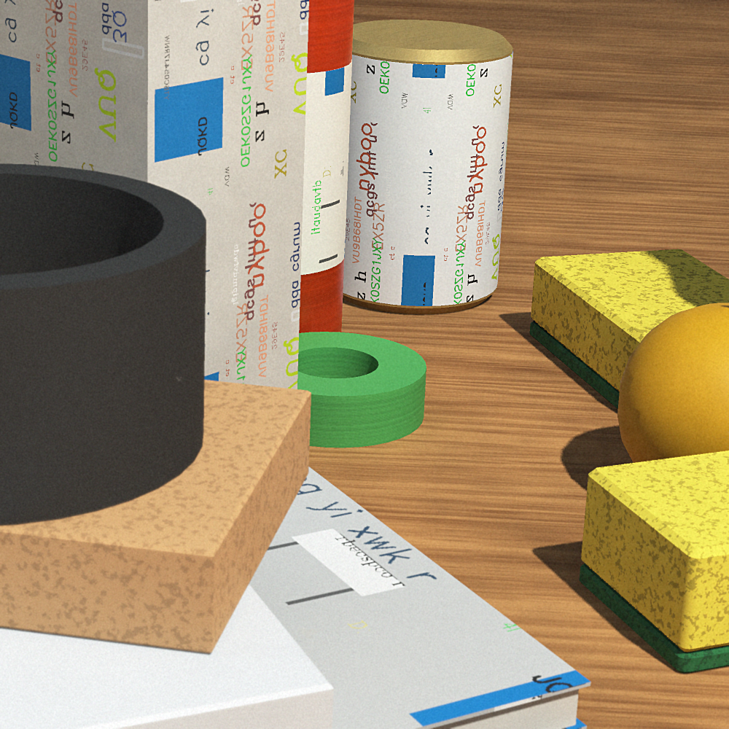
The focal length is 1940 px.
Q: Estimate the camera's range to the can at (426, 165). [mm] Just the number.
A: 778
Q: Estimate the distance between the camera and the point at (342, 726). [mm] Just the number.
A: 407
Q: How far into the scene is the point at (477, 172), counting from the camera (mm)? Just the number.
A: 788
Q: Please identify which of the point at (303, 601) and the point at (416, 12) is nearest the camera.
A: point at (303, 601)
Q: distance camera the point at (369, 135)
[mm] Just the number.
A: 780
Q: In this picture, how far from the camera is the point at (684, 169) (mm)? Just the number.
A: 1052
